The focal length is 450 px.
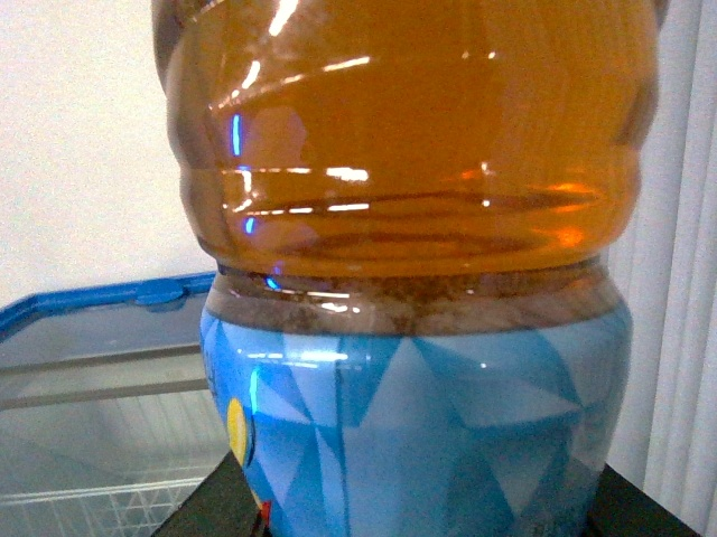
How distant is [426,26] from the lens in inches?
2.86

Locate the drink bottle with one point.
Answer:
(416, 224)

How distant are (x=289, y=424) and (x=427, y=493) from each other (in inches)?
0.84

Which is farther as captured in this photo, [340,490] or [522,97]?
[522,97]

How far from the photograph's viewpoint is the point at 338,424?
0.061 metres

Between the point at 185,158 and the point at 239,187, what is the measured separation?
23 millimetres

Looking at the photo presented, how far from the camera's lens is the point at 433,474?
6.0 cm

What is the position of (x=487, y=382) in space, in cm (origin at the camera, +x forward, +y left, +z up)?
(6.4, -1.9, -1.6)

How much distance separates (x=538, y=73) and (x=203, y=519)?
9.4 cm

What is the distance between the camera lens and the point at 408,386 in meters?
0.062

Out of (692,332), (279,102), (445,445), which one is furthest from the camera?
(692,332)

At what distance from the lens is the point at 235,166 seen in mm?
95

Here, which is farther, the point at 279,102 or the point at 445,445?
the point at 279,102

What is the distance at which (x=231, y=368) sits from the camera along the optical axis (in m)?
0.075

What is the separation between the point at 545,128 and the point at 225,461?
0.292ft

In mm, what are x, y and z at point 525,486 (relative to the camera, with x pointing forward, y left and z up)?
(65, -24, -31)

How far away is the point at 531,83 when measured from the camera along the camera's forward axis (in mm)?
84

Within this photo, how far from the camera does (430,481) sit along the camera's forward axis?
6.0cm
